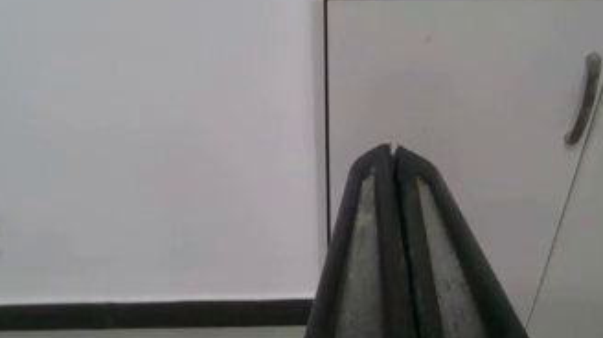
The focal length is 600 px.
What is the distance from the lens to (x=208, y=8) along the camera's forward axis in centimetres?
77.3

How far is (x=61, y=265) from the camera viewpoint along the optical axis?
1063mm

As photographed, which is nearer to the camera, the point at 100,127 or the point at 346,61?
the point at 346,61

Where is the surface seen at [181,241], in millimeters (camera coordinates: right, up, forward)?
(-201, -123, 1028)

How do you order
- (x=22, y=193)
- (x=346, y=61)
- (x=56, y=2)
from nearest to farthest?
(x=346, y=61)
(x=56, y=2)
(x=22, y=193)

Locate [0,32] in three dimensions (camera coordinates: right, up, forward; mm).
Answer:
(-378, 172, 796)

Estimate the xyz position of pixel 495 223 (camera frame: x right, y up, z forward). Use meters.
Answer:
(0.201, -0.057, 0.613)

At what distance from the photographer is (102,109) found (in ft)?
2.843

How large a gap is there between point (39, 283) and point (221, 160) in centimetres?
44.0

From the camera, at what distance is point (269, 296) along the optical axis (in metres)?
1.115

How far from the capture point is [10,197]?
967 millimetres

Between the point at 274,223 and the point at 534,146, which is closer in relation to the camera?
the point at 534,146

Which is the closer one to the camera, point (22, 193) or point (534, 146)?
point (534, 146)

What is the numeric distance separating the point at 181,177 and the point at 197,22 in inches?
10.15

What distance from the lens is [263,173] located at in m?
0.936

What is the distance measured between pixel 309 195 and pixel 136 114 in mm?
285

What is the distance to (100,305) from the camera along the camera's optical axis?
3.652ft

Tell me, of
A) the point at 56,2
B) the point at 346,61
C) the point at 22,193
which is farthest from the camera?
the point at 22,193

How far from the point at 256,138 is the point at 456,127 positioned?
0.414 metres

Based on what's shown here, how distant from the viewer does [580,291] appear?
68.4cm

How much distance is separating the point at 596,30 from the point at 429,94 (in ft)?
0.472

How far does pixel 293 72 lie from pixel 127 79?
22.3 cm

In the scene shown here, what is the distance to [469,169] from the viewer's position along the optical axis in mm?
566
